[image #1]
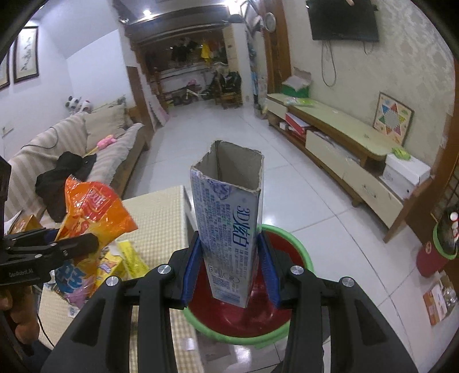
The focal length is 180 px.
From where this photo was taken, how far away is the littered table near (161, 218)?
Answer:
44.4 centimetres
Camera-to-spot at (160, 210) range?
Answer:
47.0 centimetres
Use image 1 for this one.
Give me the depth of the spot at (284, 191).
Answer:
113.2 centimetres
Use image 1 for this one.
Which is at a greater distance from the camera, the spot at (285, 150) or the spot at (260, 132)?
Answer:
the spot at (260, 132)
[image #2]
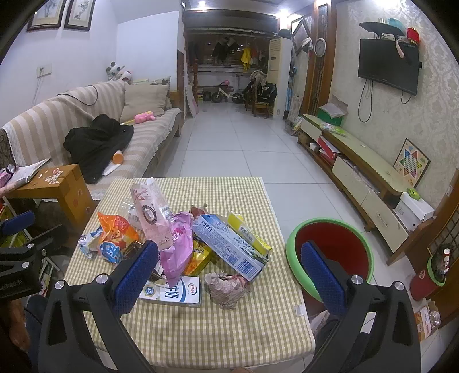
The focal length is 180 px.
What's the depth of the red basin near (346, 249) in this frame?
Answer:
41.2 centimetres
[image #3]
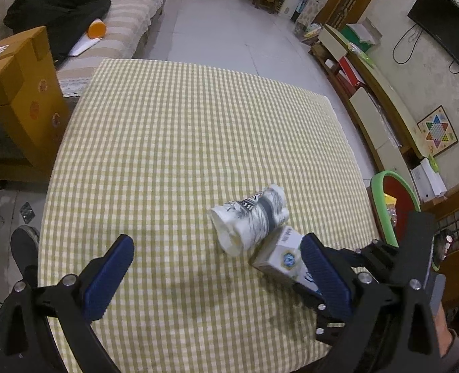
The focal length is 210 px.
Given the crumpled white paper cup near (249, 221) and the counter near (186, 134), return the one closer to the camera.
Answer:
the crumpled white paper cup
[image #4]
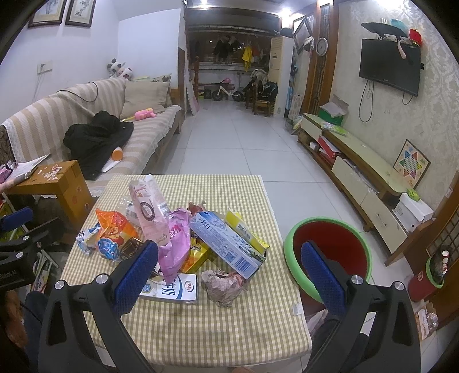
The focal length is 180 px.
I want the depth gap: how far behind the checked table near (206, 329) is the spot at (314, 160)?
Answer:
155.0 centimetres
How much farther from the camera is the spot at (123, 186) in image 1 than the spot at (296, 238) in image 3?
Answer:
92.2 centimetres
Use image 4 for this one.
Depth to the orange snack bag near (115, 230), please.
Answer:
28.6 centimetres
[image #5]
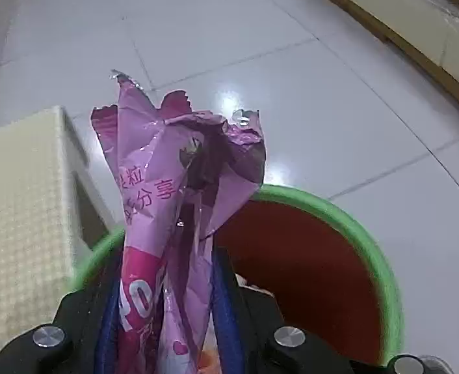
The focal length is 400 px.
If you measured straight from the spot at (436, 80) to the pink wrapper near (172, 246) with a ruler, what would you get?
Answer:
125.7 centimetres
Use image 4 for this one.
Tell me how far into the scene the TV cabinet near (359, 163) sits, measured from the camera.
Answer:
109.0 centimetres
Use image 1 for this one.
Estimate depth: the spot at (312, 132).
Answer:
120.3 centimetres
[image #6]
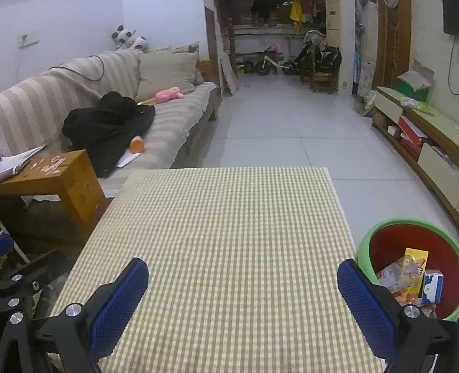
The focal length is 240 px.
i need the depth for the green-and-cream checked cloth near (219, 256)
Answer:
39.6 centimetres
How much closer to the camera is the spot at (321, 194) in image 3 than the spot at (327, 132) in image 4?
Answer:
113.6 centimetres
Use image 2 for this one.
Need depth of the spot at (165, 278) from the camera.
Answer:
27.4 centimetres
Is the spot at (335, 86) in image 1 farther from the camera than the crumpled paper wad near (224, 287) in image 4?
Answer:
yes
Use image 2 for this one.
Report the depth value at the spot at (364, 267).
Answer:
32.9 centimetres
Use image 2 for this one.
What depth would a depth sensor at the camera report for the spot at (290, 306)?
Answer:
27.3 centimetres
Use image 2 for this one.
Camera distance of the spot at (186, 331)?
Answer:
22.8 centimetres
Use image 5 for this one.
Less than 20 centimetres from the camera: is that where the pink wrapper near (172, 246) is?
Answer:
yes
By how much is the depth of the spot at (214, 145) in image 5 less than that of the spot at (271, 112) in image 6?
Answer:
218.6 centimetres
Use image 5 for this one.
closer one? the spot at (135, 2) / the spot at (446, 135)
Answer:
the spot at (446, 135)
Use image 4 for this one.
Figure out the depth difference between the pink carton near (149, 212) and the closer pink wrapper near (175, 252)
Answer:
6.0 centimetres
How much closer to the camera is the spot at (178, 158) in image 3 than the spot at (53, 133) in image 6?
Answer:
60.2 centimetres
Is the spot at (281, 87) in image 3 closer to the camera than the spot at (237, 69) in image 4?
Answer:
yes
